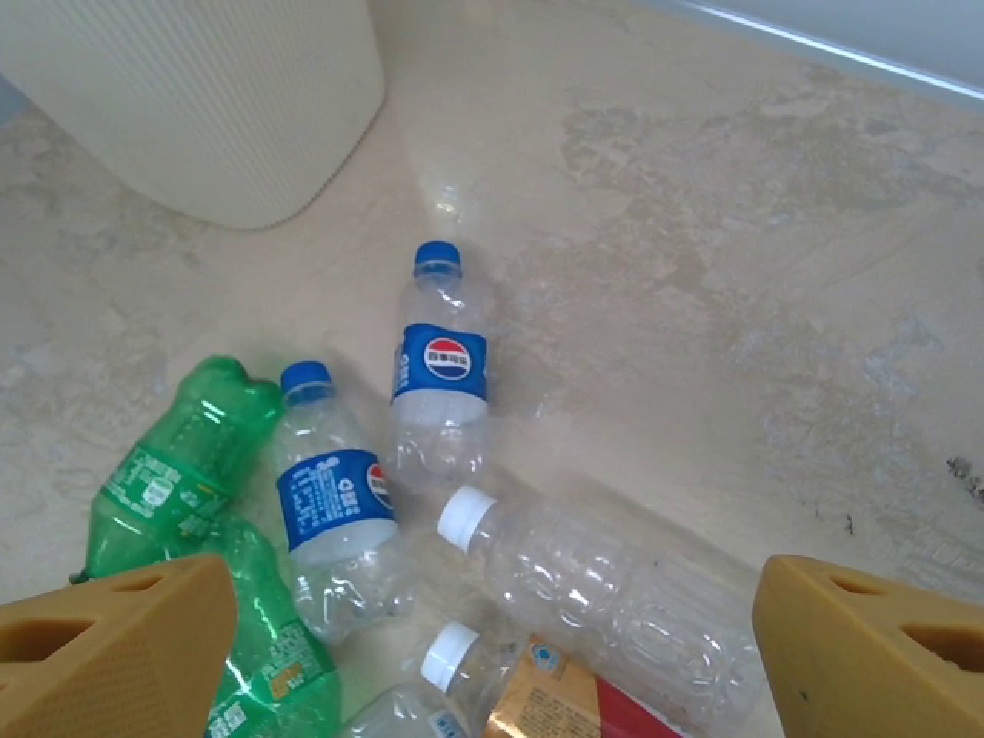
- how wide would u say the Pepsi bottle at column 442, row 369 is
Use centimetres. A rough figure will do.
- about 5 centimetres
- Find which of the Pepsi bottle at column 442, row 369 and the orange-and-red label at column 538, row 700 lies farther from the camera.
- the Pepsi bottle
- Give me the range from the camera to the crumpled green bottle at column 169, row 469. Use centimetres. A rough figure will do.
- about 32 centimetres
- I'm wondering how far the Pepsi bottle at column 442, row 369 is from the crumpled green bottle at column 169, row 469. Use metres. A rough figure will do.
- about 0.16 metres
